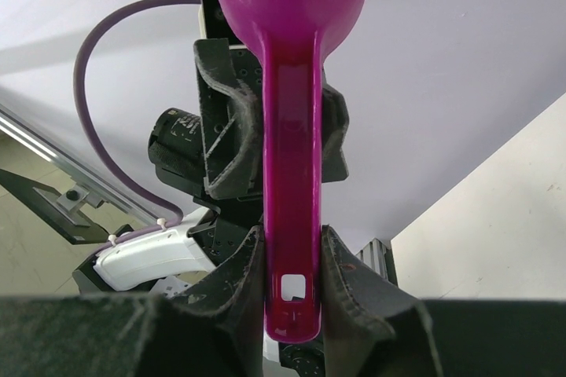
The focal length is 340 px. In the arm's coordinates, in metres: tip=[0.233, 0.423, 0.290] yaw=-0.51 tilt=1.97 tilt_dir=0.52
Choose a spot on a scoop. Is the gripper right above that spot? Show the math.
Scoop: at (290, 31)
Where the gripper would land: below the picture
Gap right in the picture ≈ 0.059 m
Gap up in the picture ≈ -0.022 m (as if seen from straight overhead; perspective puts the point's pixel above the landing spot)
Picture right, in the arm's axes = (cos(yaw), sin(yaw)) = (cos(-0.51), sin(-0.51)) = (0.873, -0.488)
Picture up, in the arm's axes = (-sin(yaw), cos(yaw)) = (0.488, 0.873)
Move = gap right × picture right + gap up × picture up = 0.059 × (0.873, -0.488) + (-0.022) × (0.488, 0.873) = (0.041, -0.048) m
New position = tip + move = (0.233, 0.423) + (0.041, -0.048) = (0.274, 0.375) m
Distance to move = √(0.041² + (-0.048)²) = 0.063 m
Lined up (within 0.02 m)? 0.063 ≥ 0.02, so no
